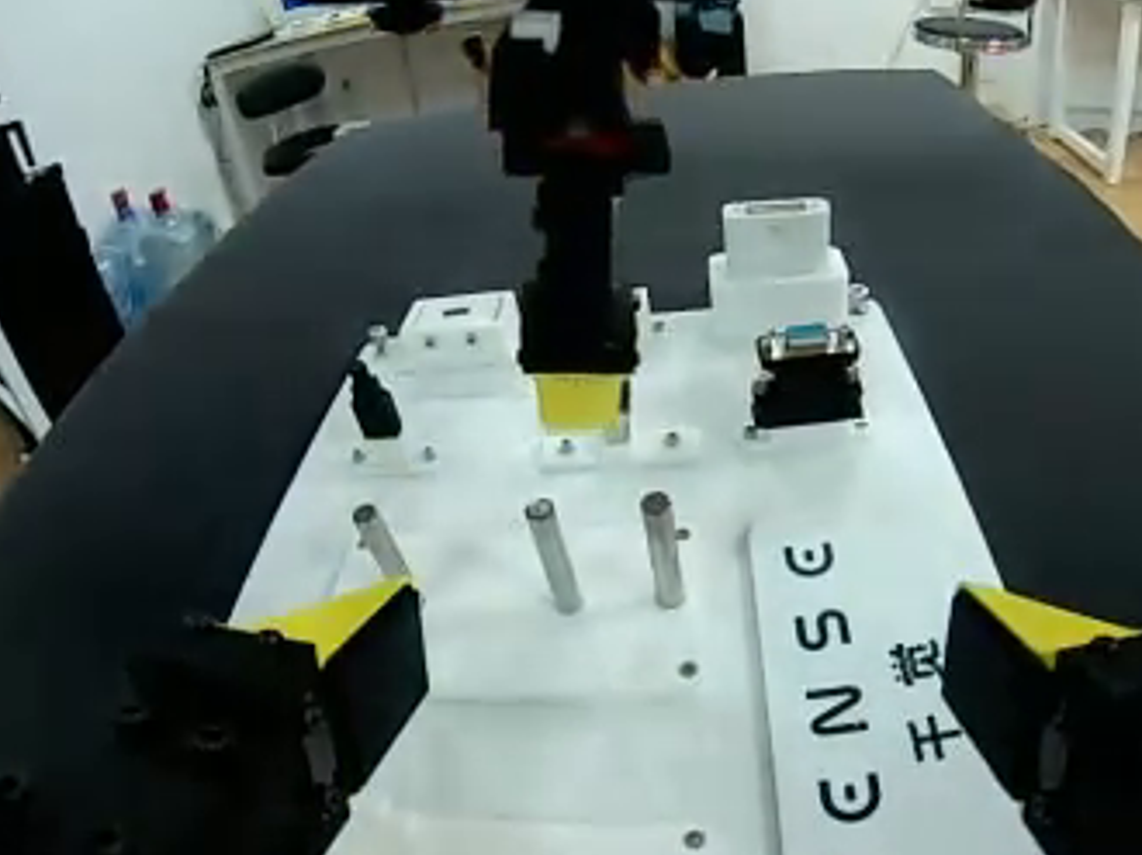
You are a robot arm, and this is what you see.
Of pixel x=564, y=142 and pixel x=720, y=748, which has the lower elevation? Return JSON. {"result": "pixel x=720, y=748"}
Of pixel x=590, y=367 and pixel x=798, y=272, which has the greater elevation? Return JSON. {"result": "pixel x=590, y=367"}
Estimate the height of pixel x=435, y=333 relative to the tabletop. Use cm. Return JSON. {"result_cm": 2.3}
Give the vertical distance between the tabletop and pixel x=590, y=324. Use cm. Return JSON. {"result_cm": 9.6}
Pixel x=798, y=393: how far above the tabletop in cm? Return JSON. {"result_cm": 2.6}
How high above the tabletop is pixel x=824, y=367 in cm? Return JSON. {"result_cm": 3.6}
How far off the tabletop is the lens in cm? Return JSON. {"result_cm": 17.9}
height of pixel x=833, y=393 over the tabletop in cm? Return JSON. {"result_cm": 2.5}
